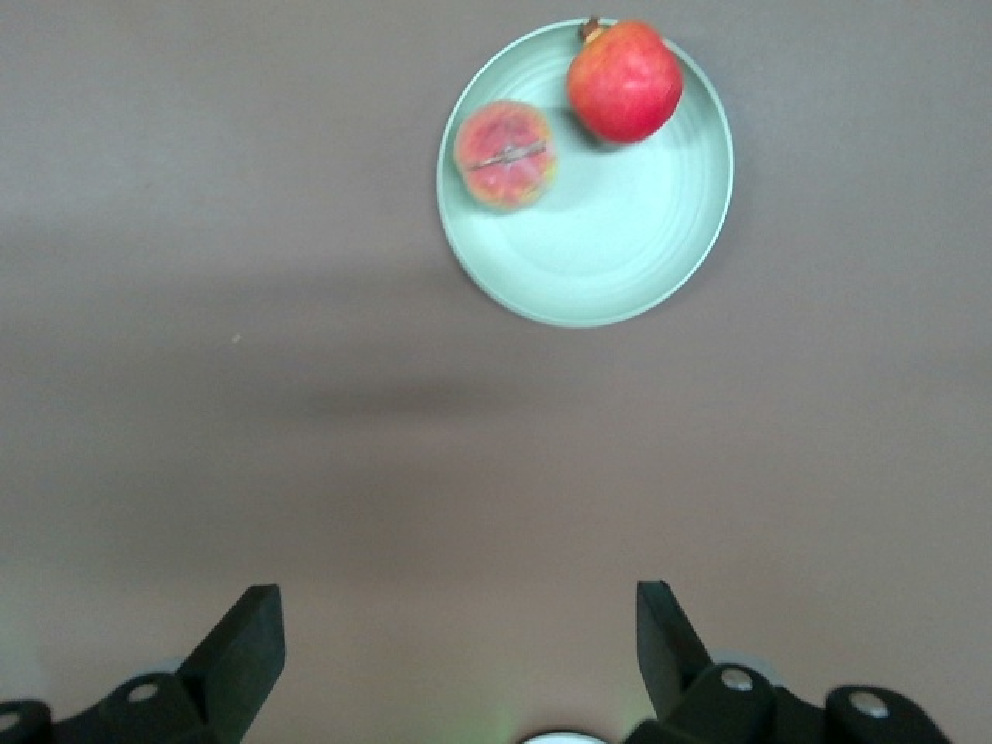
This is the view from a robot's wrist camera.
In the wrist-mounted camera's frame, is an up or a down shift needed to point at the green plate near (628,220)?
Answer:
up
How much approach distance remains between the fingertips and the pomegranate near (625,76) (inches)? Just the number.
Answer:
10.3
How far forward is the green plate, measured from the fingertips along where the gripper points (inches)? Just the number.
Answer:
13.3
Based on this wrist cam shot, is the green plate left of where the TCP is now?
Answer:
no
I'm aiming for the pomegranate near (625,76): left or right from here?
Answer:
right
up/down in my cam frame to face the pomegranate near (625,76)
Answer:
up
